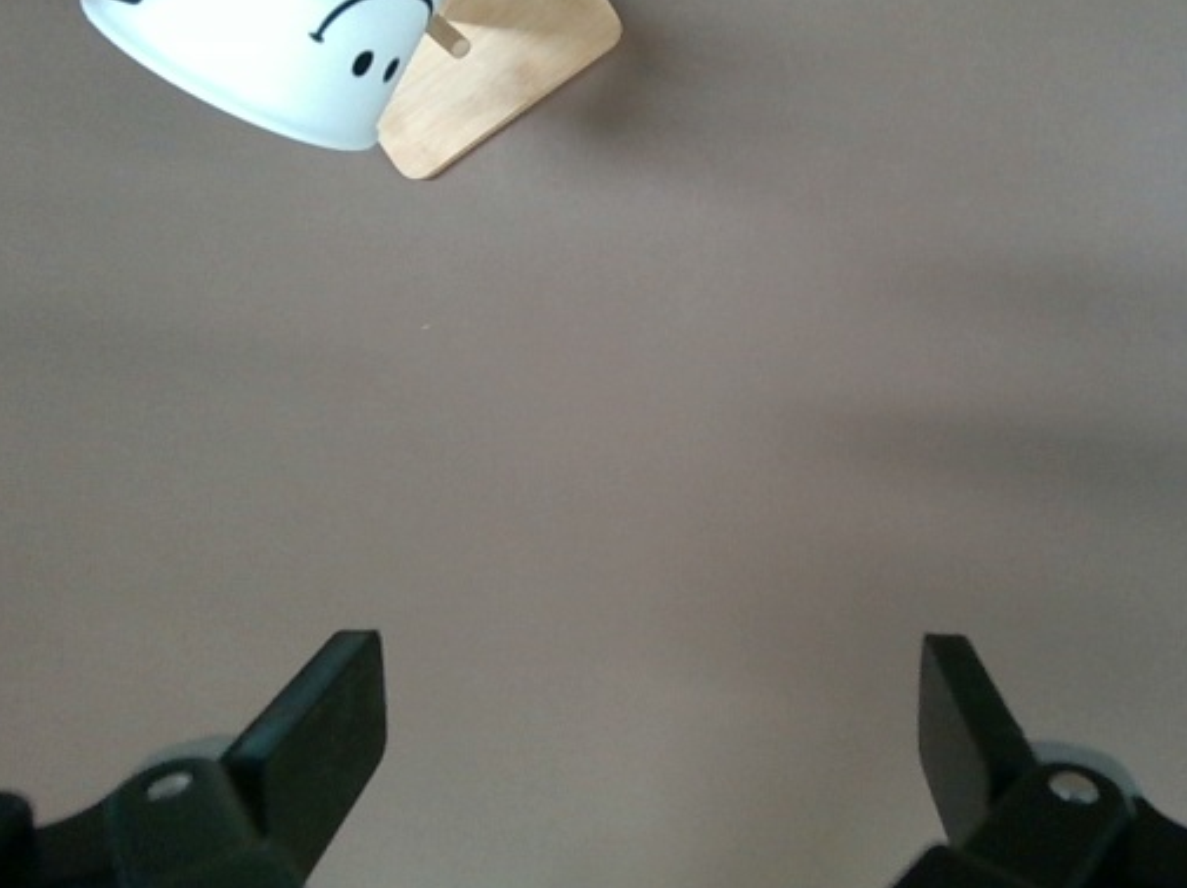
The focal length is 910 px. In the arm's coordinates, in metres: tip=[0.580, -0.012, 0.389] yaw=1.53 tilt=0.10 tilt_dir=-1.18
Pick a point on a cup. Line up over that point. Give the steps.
Cup: pixel (292, 36)
Where the gripper would land: (755, 354)
Offset right in the image ≈ -0.121 m
Offset up in the image ≈ 0.139 m
Image right, in the arm's axes = (cos(yaw), sin(yaw)) = (cos(1.53), sin(1.53)) = (0.041, 0.999)
Image up, in the arm's axes = (-sin(yaw), cos(yaw)) = (-0.999, 0.041)
Move = offset right * image right + offset up * image up = -0.121 * (0.041, 0.999) + 0.139 * (-0.999, 0.041) = (-0.144, -0.115) m
New position = tip + move = (0.580, -0.012) + (-0.144, -0.115) = (0.436, -0.127) m
Distance to move = sqrt((-0.144)^2 + (-0.115)^2) = 0.184 m
Lined up before the move (within 0.02 m)? 0.184 >= 0.02, so no
